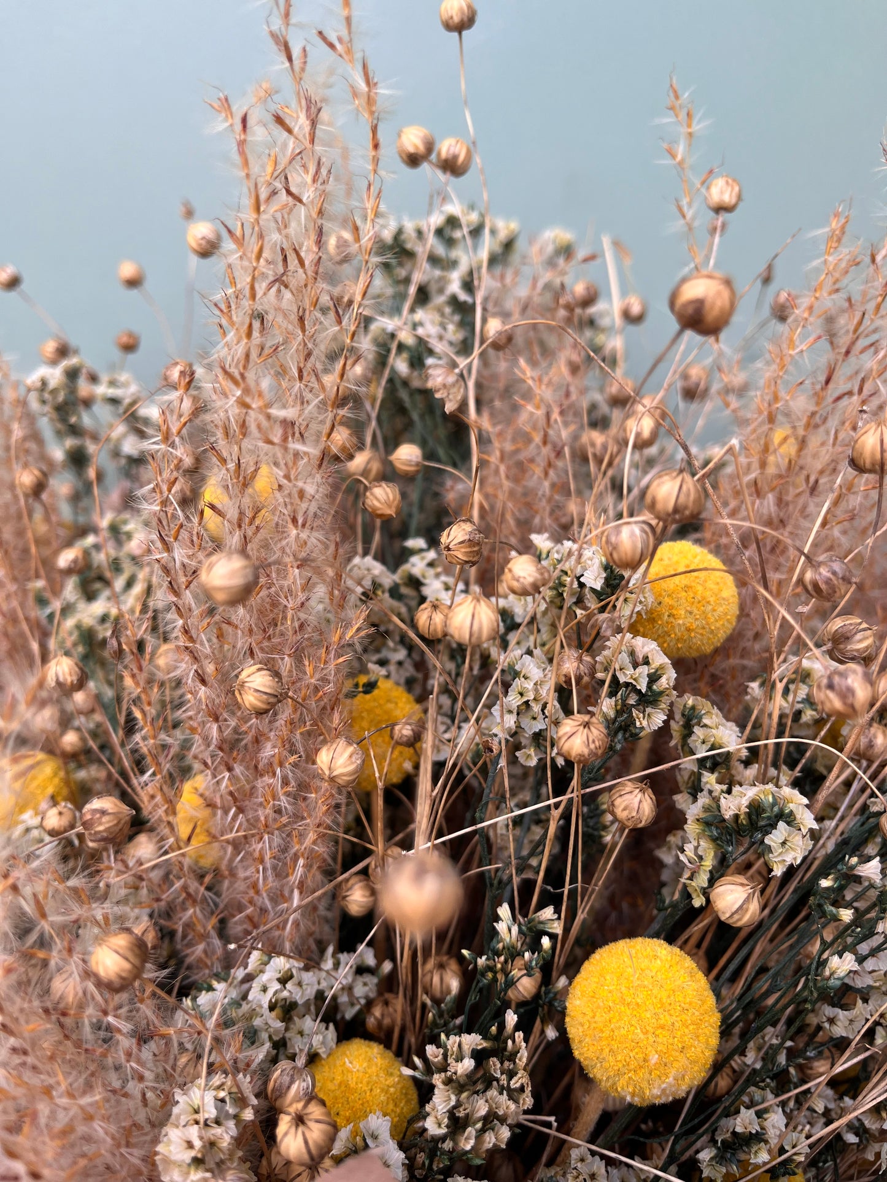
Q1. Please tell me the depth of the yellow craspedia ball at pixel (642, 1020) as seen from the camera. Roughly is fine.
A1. 0.13 meters.

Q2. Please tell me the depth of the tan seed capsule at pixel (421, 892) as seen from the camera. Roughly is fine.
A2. 0.11 meters.

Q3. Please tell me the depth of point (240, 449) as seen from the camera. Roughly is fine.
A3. 0.14 meters.

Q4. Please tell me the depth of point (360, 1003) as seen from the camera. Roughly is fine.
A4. 0.16 meters.

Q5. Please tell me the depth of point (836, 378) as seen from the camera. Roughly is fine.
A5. 0.18 meters.

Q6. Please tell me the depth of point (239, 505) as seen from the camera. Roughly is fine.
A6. 0.14 meters.

